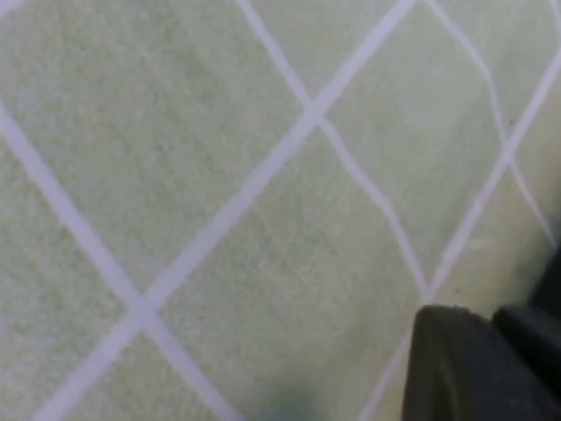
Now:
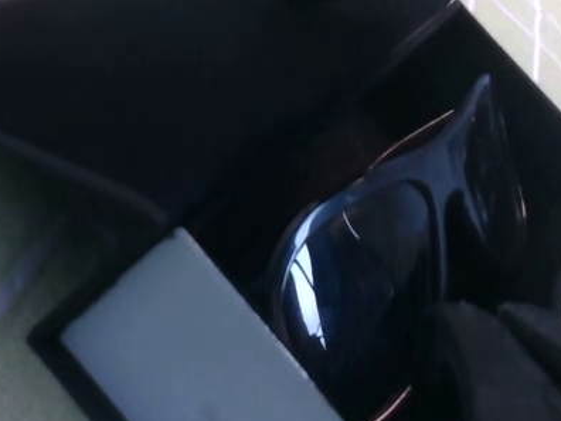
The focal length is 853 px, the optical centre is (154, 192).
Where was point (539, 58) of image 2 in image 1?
out of view
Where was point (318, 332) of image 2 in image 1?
out of view
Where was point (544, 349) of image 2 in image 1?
on the gripper
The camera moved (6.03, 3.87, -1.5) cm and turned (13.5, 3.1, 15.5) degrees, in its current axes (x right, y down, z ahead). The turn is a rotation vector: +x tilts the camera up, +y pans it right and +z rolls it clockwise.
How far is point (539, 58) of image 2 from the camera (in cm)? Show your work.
In image 1: out of view, so can't triangulate
Estimated depth: about 36.1 cm
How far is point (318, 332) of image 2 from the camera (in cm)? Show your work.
In image 1: out of view, so can't triangulate
Estimated depth: about 13.7 cm
